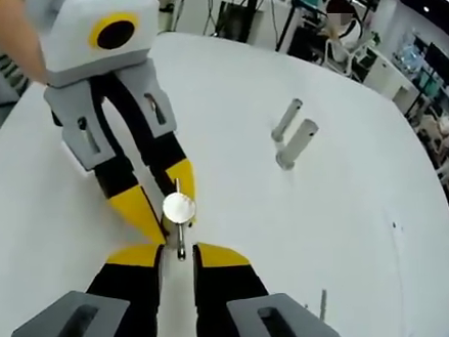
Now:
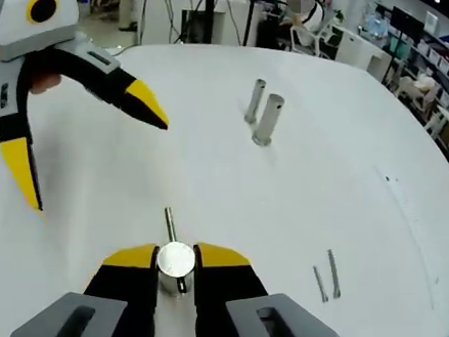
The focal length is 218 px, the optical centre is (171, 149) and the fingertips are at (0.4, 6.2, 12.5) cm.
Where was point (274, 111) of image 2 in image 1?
[305, 137]
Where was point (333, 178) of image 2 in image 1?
[345, 216]
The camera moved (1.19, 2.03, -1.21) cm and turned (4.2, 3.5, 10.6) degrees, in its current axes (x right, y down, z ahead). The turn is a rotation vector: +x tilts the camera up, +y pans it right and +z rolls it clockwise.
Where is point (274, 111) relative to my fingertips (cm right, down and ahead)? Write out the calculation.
Match in image 1: (305, 137)
Lens distortion: too large to triangulate
Depth by eye ≈ 22.1 cm
Right of the camera ≈ 11.5 cm
Down from the camera ≈ -4.2 cm
Offset = (right, down, depth) − fingertips = (11.5, -4.2, 22.1) − (0.4, 6.2, 12.5) = (11.1, -10.4, 9.6) cm
Would closing now pinch that exact spot? no
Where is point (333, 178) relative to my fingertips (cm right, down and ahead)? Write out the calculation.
Match in image 1: (345, 216)
Lens distortion: too large to triangulate
Depth by eye ≈ 21.8 cm
Right of the camera ≈ 20.6 cm
Down from the camera ≈ 3.7 cm
Offset = (right, down, depth) − fingertips = (20.6, 3.7, 21.8) − (0.4, 6.2, 12.5) = (20.2, -2.5, 9.3) cm
Would closing now pinch that exact spot? no
